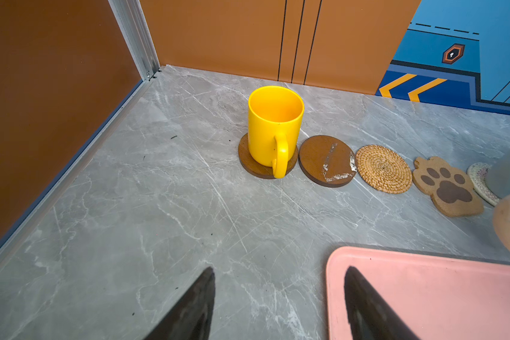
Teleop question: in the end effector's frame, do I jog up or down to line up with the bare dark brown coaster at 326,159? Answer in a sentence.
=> To aim directly at the bare dark brown coaster at 326,159, the end effector must shift, in its own frame, down.
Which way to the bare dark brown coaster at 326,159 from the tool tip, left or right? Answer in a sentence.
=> Measured against the claw, the bare dark brown coaster at 326,159 lies right.
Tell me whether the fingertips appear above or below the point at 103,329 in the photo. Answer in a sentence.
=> In the photo, the fingertips are above the point at 103,329.
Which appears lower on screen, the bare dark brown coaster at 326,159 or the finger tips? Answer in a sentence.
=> In the picture, the finger tips appear lower than the bare dark brown coaster at 326,159.
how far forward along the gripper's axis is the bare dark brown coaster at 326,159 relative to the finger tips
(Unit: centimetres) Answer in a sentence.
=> In the gripper's forward direction, the gap from the tips to the bare dark brown coaster at 326,159 measures 27.1 cm.
